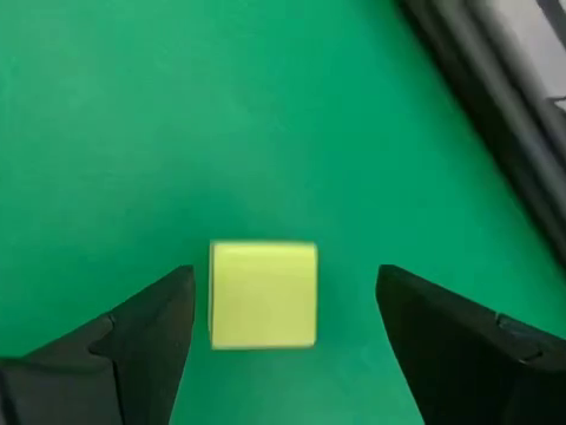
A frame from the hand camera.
Lateral shift needed to align the end effector with the pale yellow cube?
0.7 cm to the left.

how far away is the pale yellow cube from the camera in this shot
10.8 cm.

